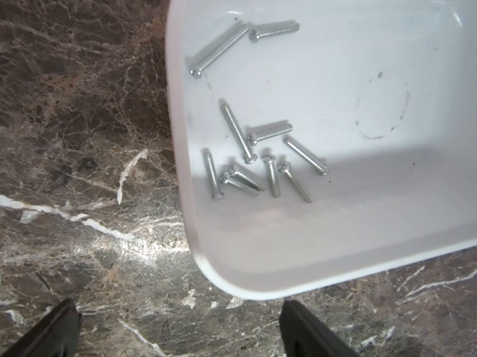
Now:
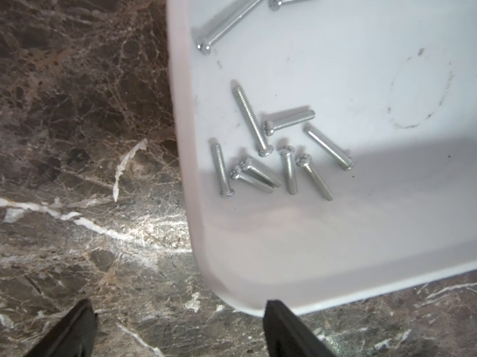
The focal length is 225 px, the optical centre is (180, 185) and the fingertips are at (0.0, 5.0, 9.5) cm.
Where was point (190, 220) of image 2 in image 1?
[186, 220]
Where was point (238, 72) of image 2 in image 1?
[225, 92]
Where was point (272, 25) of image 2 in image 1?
[252, 54]
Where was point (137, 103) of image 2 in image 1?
[139, 118]
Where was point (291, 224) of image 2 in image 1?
[275, 224]
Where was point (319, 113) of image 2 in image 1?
[295, 126]
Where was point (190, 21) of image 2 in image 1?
[185, 51]
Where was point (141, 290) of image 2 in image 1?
[141, 287]
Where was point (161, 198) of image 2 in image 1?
[160, 201]
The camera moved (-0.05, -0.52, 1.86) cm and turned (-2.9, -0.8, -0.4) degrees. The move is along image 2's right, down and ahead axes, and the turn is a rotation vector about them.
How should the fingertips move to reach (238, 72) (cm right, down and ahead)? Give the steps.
Match in image 1: (225, 92)
Lens distortion: small
Corrected for the turn = (225, 92) rotated by (2.9, 0.8, 0.4) degrees = (230, 78)
Shift in x = 230 − 238 = -8 px, too small to triangulate
Estimated depth ≈ 12.4 cm
Right of the camera ≈ 3.2 cm
Down from the camera ≈ -5.8 cm
From the fingertips = (right, down, depth) − fingertips = (3.2, -5.8, 12.4) − (0.0, 5.0, 9.5) = (3.2, -10.8, 2.9) cm
If I closed now, would that point be between the fingertips? no
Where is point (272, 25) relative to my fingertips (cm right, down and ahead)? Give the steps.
Match in image 1: (252, 54)
Lens distortion: small
Corrected for the turn = (252, 54) rotated by (2.9, 0.8, 0.4) degrees = (259, 38)
Shift in x = 259 − 272 = -13 px
Pixels from centre = 259 − 180 = 79 px
Depth = (focal length × move right − pixels from centre × move ahead) / shift = (225 × (-0.05) − 79 × 1.86) / (-13) = (-11.25 − 146.94) / (-13) = -158.19 / (-13) = 12.2 cm
Right of the camera ≈ 5.0 cm
Down from the camera ≈ -8.1 cm
From the fingertips = (right, down, depth) − fingertips = (5.0, -8.1, 12.2) − (0.0, 5.0, 9.5) = (5.0, -13.1, 2.7) cm
If I closed now, would that point be between the fingertips? no
